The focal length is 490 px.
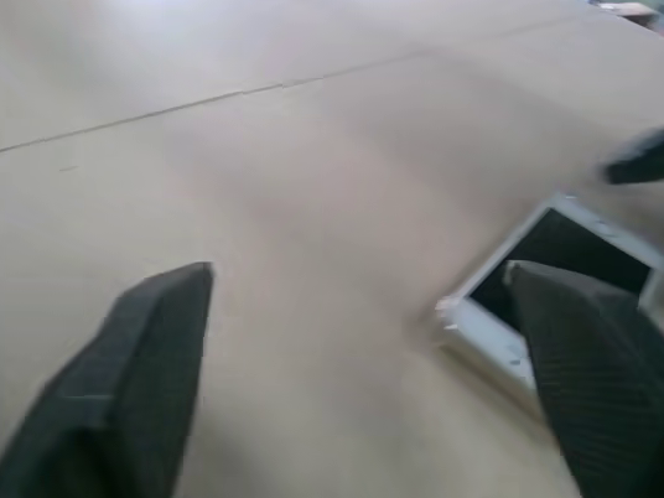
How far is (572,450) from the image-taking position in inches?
2.91

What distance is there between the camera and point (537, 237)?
8.49 inches

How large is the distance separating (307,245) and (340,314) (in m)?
0.033

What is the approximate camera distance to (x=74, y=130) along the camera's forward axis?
0.212 metres

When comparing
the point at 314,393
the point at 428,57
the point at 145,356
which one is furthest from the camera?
the point at 428,57

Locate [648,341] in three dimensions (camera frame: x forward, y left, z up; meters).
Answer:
(0.067, -0.043, -0.013)

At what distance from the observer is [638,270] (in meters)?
0.213

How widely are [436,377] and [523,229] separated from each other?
93 mm

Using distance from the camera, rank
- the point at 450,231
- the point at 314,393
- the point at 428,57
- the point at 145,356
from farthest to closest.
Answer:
the point at 428,57, the point at 450,231, the point at 314,393, the point at 145,356

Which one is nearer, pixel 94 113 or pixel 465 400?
pixel 465 400

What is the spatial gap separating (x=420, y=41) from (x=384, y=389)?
0.291m

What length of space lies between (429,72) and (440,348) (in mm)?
221

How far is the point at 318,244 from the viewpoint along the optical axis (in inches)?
7.52

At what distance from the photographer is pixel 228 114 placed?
0.242 meters

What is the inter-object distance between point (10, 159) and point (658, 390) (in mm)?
221

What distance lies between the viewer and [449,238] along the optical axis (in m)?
0.210

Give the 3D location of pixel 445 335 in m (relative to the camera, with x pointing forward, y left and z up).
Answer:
(0.169, -0.039, -0.030)

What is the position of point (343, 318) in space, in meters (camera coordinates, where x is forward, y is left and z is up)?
(0.168, -0.004, -0.024)

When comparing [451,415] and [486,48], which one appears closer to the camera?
[451,415]

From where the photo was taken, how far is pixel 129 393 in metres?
0.061

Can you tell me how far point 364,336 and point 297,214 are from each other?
2.42 inches

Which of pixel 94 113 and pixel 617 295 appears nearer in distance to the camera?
pixel 617 295

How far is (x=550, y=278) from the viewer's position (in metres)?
0.088
